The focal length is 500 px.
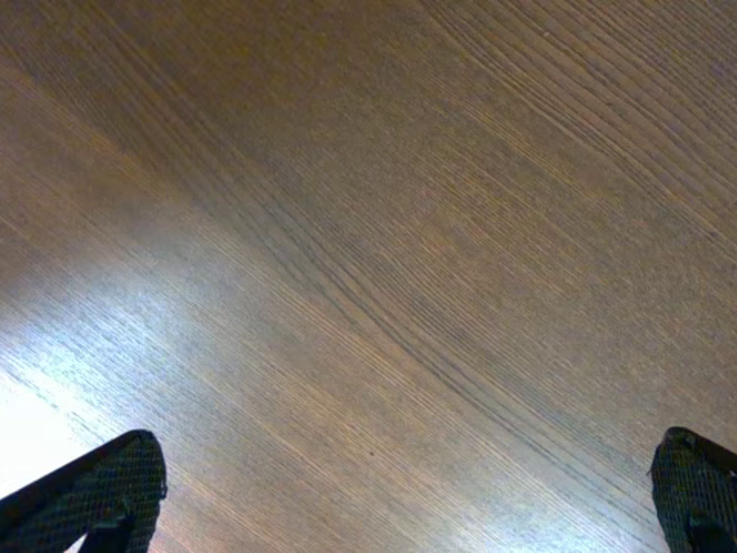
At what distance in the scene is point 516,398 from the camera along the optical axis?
30.5 cm

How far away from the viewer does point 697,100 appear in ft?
0.821

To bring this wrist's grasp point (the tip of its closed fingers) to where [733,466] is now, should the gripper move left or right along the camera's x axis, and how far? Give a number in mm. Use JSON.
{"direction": "right", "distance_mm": 48}

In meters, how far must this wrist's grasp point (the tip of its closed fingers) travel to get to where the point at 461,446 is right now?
0.244

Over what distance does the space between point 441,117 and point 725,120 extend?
0.153m

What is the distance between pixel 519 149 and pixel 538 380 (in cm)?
13.9

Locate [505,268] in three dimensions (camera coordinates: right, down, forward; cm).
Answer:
(8.2, -0.5, 29.1)

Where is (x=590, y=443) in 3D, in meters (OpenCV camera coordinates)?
(0.139, 0.105, 0.300)

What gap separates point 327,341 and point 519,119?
18.0 cm

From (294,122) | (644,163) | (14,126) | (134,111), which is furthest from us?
(14,126)

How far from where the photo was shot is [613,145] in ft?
0.868

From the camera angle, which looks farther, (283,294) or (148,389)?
(148,389)

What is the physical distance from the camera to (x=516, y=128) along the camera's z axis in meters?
0.275

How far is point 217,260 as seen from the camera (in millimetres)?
335

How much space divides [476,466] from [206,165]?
260mm

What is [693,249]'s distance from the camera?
0.265m

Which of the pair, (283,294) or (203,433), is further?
(203,433)

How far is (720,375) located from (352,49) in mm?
288

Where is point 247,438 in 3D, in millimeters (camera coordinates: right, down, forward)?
(-83, 113, 357)

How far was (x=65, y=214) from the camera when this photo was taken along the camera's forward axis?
1.164 feet

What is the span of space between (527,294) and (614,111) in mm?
113

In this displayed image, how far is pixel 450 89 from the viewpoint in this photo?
0.280 metres

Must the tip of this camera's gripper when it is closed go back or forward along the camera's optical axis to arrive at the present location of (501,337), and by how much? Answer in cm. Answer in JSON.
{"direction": "forward", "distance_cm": 20.5}

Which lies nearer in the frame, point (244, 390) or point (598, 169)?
point (598, 169)

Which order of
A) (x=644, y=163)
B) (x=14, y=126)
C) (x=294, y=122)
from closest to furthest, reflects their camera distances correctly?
(x=644, y=163) < (x=294, y=122) < (x=14, y=126)

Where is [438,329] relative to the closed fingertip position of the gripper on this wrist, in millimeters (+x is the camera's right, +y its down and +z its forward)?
(36, -1, 214)

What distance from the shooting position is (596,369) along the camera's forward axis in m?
0.290
